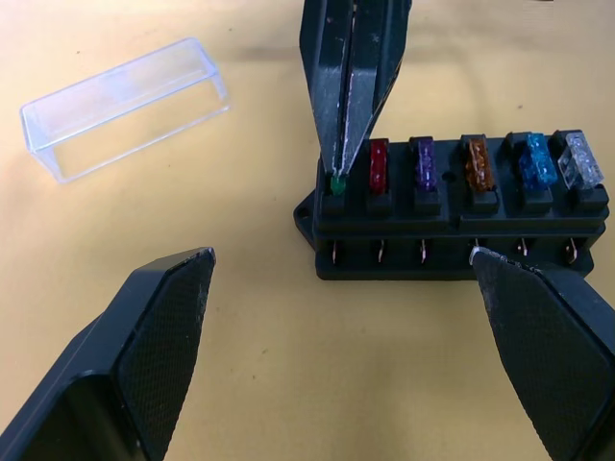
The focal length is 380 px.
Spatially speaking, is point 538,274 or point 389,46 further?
point 389,46

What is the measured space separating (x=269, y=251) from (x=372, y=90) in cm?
7.0

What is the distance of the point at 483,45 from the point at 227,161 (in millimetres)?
146

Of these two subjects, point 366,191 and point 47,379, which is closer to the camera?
point 47,379

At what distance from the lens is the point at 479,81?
182 mm

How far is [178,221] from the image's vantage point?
0.516ft

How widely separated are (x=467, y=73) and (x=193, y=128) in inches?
5.42

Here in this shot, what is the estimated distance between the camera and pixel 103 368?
0.179 feet

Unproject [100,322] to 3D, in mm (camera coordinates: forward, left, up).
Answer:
(63, 35, -16)

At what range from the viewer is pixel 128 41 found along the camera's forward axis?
223 millimetres

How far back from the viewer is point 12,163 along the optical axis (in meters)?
0.183

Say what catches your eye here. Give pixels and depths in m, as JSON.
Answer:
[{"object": "fuse box", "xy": [461, 206], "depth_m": 0.123}, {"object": "green fuse", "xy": [336, 183], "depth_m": 0.120}]

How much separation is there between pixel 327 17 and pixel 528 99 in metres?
0.115

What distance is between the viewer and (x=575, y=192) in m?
0.116

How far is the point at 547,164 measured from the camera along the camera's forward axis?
4.56 inches

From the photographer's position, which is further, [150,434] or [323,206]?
[323,206]

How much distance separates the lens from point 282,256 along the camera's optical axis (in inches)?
5.70

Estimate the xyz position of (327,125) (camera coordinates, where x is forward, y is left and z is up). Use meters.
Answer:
(0.113, -0.006, 0.031)
